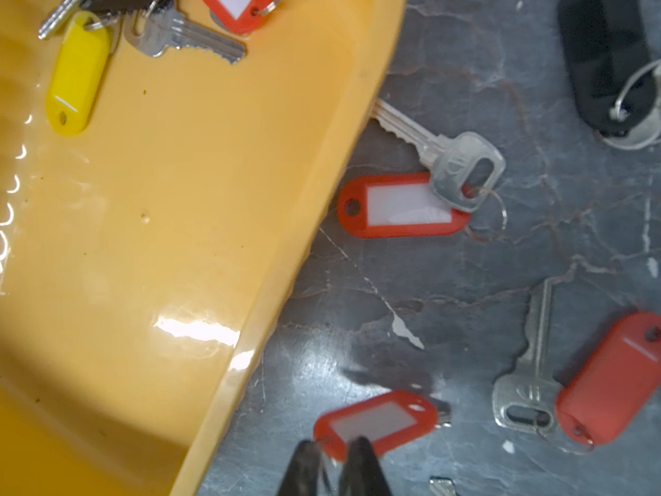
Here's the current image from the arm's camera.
(1) How far is the blurred red-tagged key at pixel <378, 419> from where the picture was taken in cm? Digits only.
Solution: 12.1
(2) What's the distance to the spot at <540, 177> from the camera position in cm? Digits only.
Solution: 12.4
(3) Checking: how far is the blurred red-tagged key at pixel <378, 419> from the spot at <598, 118> in cm? Digits only.
Solution: 11.6
(4) Is the spot at <598, 118> or is the spot at <220, 79> the farther one from the camera?
Solution: spot at <220, 79>
(5) What depth would a depth sensor at the camera report for the spot at <21, 136> in cm? Digits only.
Solution: 16.1
(6) Which lies at a shorter distance from the camera: the spot at <502, 167> or the spot at <66, 182>?
Solution: spot at <502, 167>
